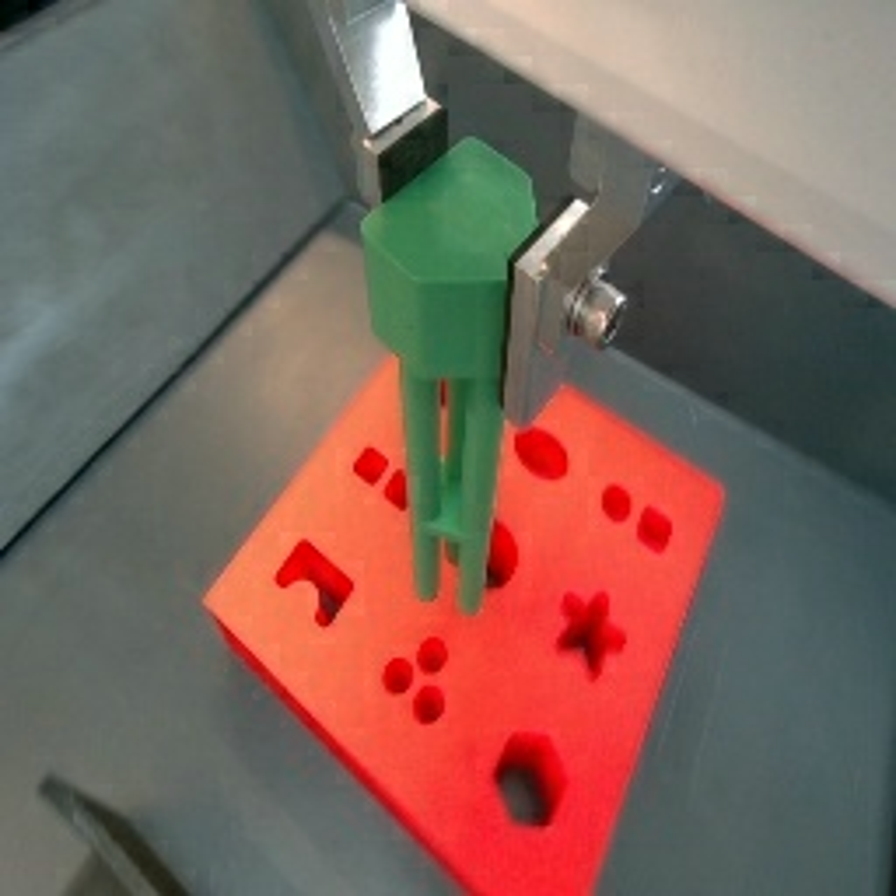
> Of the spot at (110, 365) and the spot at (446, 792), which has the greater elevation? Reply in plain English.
The one that's higher is the spot at (446, 792).
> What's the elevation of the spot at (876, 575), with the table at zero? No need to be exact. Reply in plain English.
Relative to the table, the height of the spot at (876, 575) is 0 millimetres.
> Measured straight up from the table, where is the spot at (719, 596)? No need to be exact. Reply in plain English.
Measured up from the table, the spot at (719, 596) is at 0 millimetres.
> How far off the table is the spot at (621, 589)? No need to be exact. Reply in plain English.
Measured up from the table, the spot at (621, 589) is at 49 millimetres.
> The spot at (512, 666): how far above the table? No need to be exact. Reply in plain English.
Measured up from the table, the spot at (512, 666) is at 49 millimetres.
